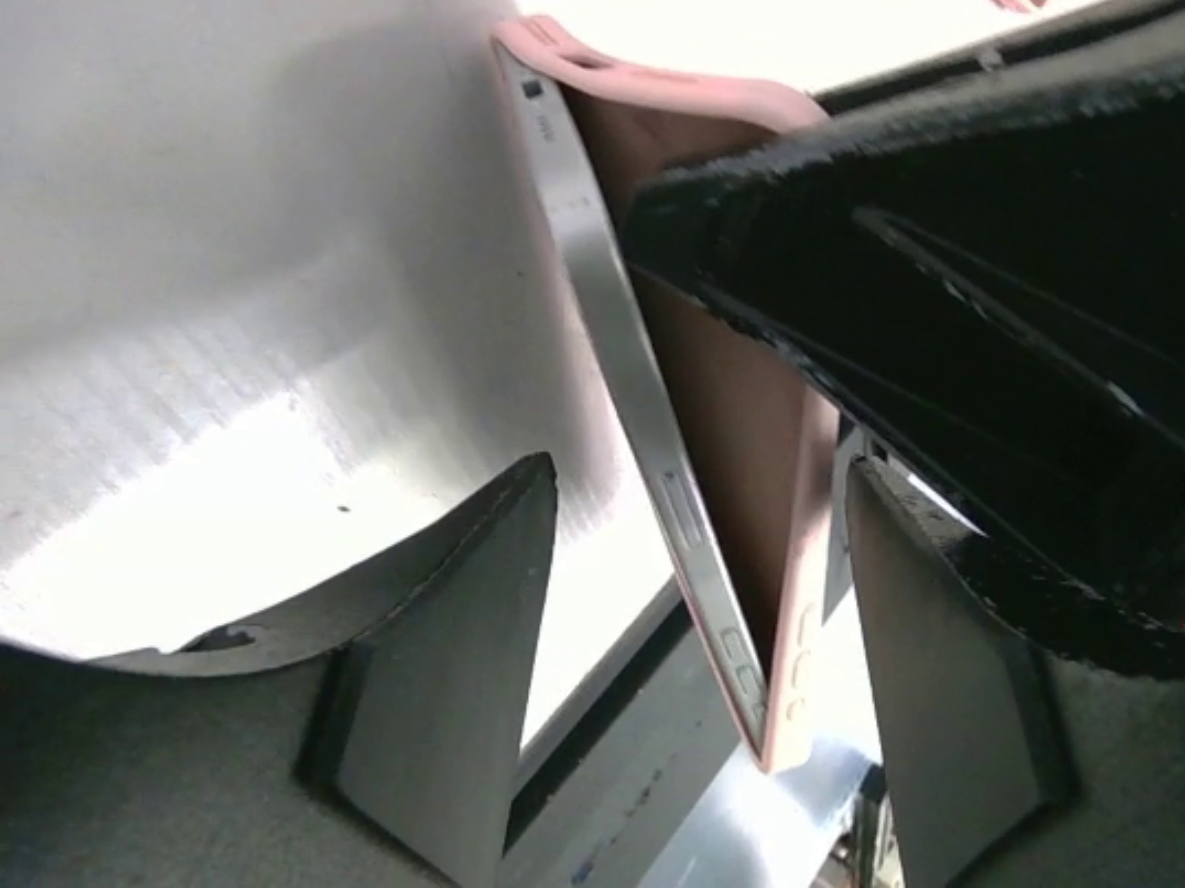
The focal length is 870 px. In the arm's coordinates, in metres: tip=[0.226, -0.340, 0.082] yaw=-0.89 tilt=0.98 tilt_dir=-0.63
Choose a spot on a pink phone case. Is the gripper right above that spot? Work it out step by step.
Pink phone case: pixel (760, 435)
Spot straight below the gripper: (699, 472)
Gap right in the image ≈ -0.002 m
Gap up in the image ≈ 0.017 m
Image right, in the arm's axes = (cos(yaw), sin(yaw)) = (cos(-0.89), sin(-0.89)) = (0.629, -0.777)
Image up, in the arm's axes = (-sin(yaw), cos(yaw)) = (0.777, 0.629)
Move = gap right × image right + gap up × image up = -0.002 × (0.629, -0.777) + 0.017 × (0.777, 0.629) = (0.012, 0.012) m
Target = tip + move = (0.226, -0.340) + (0.012, 0.012) = (0.238, -0.328) m
Distance to move = √(0.012² + 0.012²) = 0.017 m
Lined up (within 0.02 m)? 0.017 < 0.02, so yes
